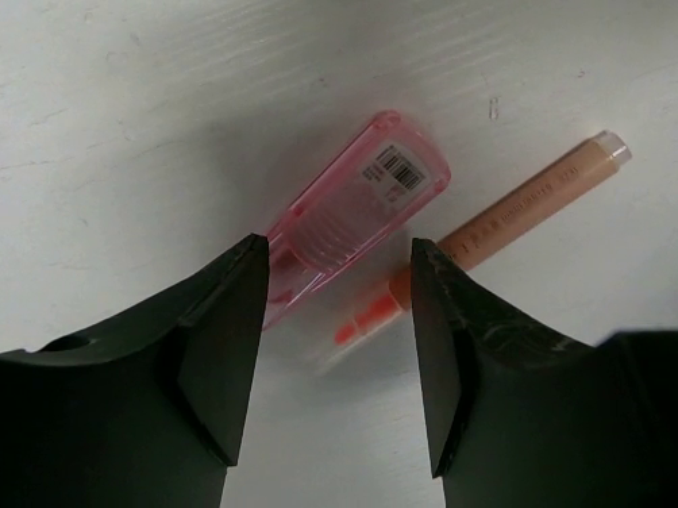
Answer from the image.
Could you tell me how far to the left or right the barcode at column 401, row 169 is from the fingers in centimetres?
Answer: 1.7 cm to the right, approximately.
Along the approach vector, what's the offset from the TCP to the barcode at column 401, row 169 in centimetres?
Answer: 1.1 cm.
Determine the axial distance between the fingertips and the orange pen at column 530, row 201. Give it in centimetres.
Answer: 1.8 cm or so.
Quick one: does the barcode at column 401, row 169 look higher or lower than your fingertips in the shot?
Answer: The barcode at column 401, row 169 is higher in the shot.
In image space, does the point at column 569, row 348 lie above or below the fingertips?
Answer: In the 2D image, the point at column 569, row 348 is below the fingertips.
